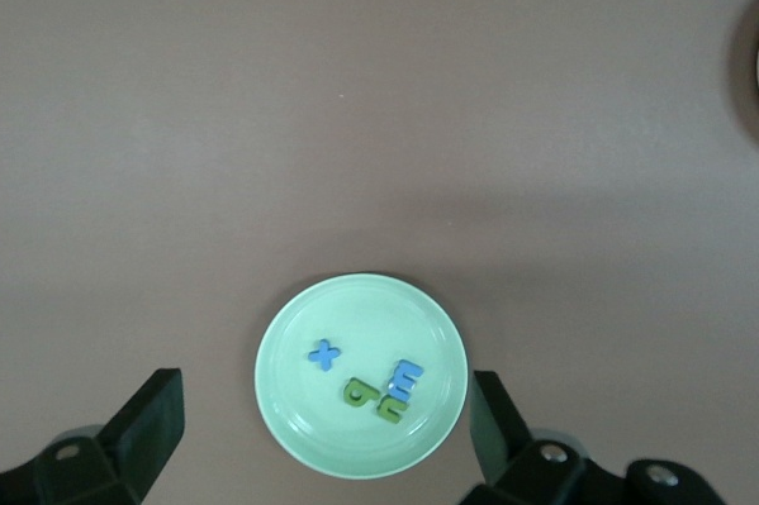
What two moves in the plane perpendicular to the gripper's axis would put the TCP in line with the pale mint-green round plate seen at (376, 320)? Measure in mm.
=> Go 29 mm to the right and 70 mm down.
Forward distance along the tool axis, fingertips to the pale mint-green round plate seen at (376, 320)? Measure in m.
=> 0.310 m in the pointing direction.
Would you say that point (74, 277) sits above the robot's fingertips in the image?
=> Yes.
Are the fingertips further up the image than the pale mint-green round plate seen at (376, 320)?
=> No.
